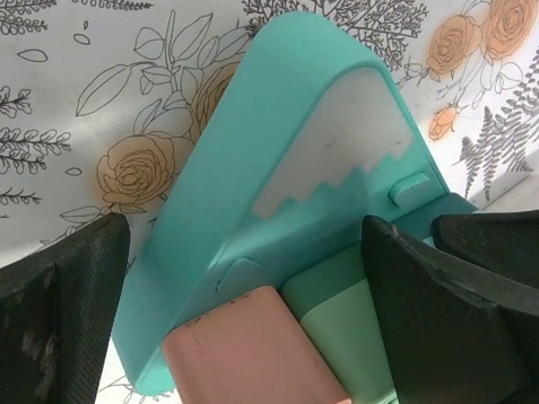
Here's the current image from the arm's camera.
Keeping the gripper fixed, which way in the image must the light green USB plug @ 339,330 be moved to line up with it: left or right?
left

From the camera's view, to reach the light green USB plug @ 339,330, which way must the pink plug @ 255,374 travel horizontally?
right

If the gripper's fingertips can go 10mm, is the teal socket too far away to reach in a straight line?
yes

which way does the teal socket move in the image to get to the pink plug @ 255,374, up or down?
down

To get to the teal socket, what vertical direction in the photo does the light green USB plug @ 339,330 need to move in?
up

